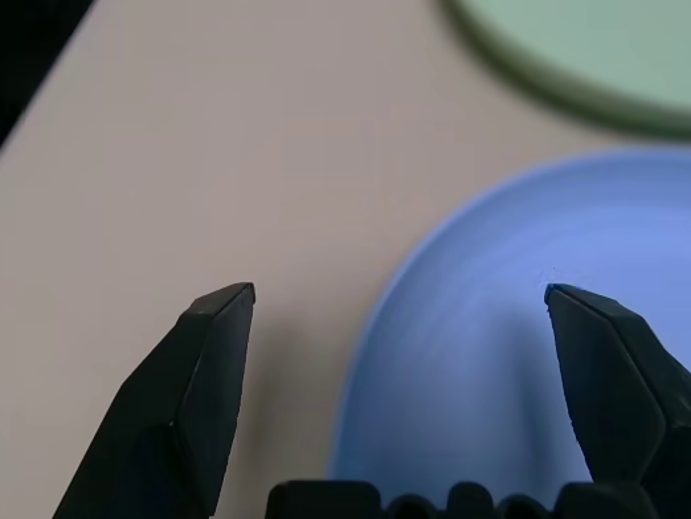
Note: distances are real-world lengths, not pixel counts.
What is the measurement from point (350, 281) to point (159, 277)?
0.067 m

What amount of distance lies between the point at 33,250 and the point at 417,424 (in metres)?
0.152

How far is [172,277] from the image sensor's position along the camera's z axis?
0.185m

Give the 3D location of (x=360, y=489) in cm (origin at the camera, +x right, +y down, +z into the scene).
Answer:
(0.2, 2.8, 6.4)

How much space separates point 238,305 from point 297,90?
14.0 centimetres

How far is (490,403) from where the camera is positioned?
0.151 metres

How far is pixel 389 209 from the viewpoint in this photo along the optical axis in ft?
0.629

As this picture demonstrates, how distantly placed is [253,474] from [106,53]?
202mm

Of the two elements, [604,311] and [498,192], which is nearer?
[604,311]

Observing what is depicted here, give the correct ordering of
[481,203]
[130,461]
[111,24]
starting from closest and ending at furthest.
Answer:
[130,461] → [481,203] → [111,24]

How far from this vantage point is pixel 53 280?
18.8 cm

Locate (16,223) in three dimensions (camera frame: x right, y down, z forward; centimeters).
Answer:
(-12.6, -1.4, 20.2)

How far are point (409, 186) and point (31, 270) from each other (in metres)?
0.142

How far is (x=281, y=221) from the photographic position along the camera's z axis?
0.631 feet

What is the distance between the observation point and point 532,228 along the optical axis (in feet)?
0.544

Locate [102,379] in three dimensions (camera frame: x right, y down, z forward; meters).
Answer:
(-0.078, 0.039, 0.168)

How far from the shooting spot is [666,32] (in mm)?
216

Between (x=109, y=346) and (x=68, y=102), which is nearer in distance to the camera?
(x=109, y=346)

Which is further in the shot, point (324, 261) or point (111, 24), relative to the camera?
point (111, 24)

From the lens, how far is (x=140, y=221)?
0.647ft

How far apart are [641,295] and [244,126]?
16.2 centimetres

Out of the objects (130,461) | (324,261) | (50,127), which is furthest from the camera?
(50,127)

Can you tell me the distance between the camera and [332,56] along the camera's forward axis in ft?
0.764
